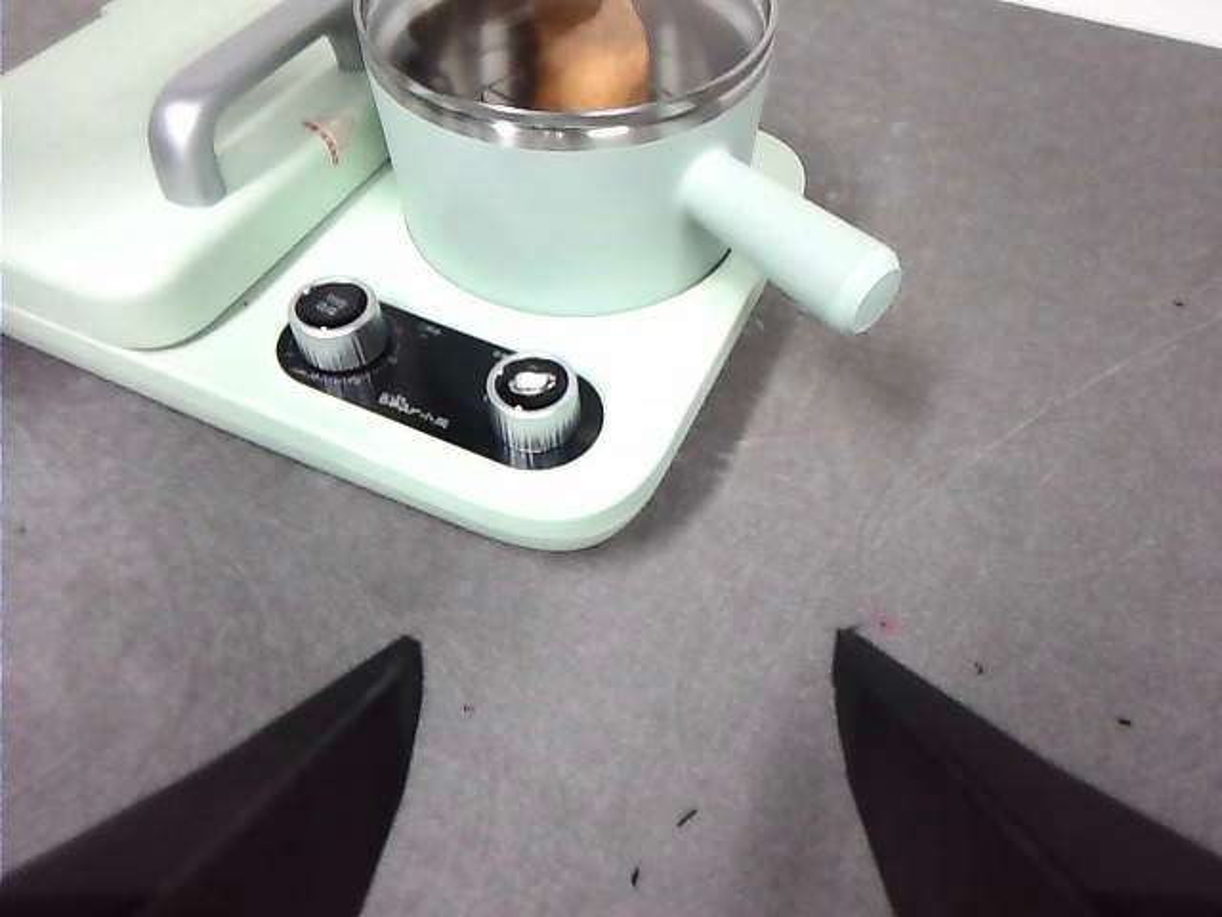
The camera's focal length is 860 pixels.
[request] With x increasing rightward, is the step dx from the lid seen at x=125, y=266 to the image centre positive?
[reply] yes
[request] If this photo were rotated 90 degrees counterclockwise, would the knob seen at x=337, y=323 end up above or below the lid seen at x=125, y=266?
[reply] above
